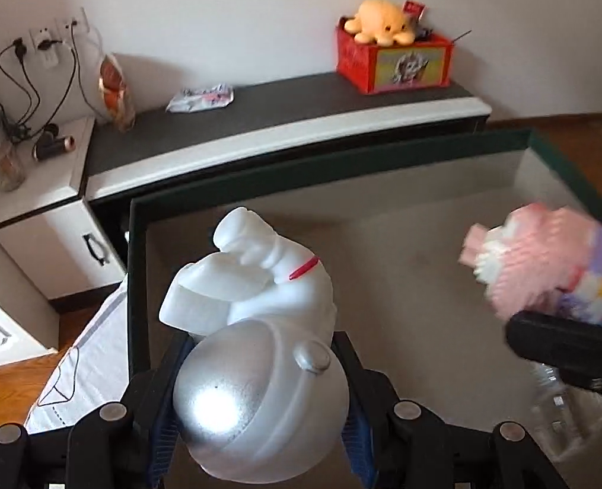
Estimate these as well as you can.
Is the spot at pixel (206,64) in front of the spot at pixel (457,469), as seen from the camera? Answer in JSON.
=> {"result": false}
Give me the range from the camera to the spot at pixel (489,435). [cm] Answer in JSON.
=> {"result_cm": 7.1}
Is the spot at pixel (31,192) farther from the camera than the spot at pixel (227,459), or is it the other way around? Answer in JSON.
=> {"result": "spot at pixel (31,192)"}
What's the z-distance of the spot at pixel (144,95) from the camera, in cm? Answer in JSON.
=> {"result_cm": 97.4}
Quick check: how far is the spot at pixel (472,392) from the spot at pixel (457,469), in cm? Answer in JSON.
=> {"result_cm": 11.3}
